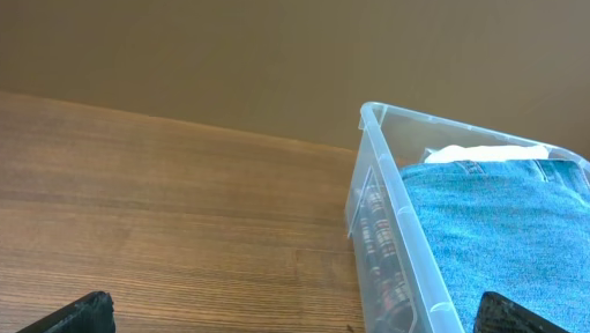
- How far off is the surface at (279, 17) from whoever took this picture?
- approx. 537 mm
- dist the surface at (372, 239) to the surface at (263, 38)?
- approx. 348 mm
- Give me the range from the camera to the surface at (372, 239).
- approx. 342 mm
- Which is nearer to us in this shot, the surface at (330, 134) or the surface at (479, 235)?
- the surface at (479, 235)
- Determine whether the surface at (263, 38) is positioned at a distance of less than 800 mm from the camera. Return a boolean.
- true
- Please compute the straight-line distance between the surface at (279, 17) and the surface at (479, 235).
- approx. 416 mm
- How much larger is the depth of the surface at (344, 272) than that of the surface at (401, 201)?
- approx. 118 mm
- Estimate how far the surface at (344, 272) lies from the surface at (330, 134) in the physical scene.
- approx. 312 mm
